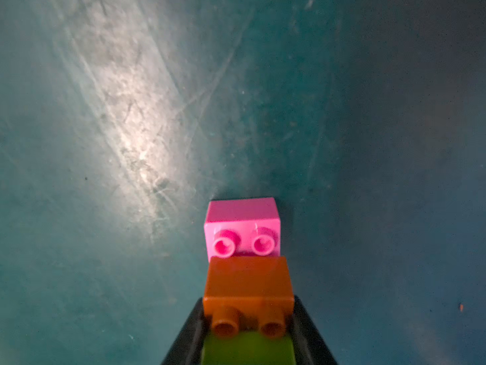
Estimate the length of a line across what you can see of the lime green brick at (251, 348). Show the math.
Real size ≈ 3.0 cm
Edge pixels: (203, 348), (293, 349)
Apparent size = √((293 - 203)² + (349 - 348)²) = 90 px
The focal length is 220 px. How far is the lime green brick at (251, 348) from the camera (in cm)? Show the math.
Depth = focal length × real size / apparent size = 220 × 3.0 / 90 = 7.3 cm
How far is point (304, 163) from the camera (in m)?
0.10
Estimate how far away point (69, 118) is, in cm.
9.1
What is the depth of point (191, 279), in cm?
12.6
